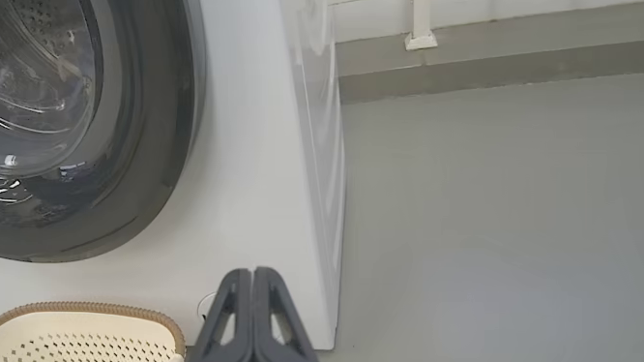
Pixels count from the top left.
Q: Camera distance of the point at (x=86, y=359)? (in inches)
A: Roughly 21.7 inches from the viewpoint.
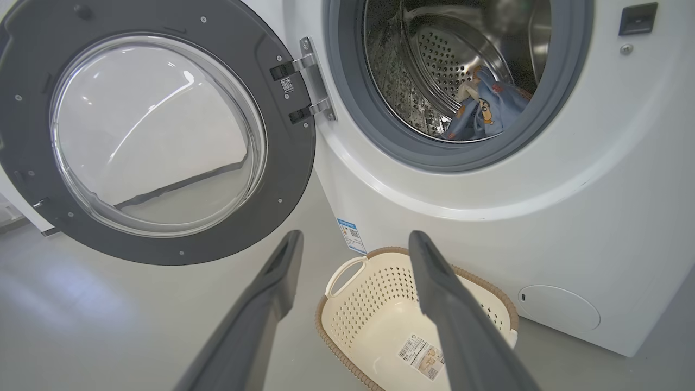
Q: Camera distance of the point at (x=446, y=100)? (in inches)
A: Roughly 22.3 inches from the viewpoint.
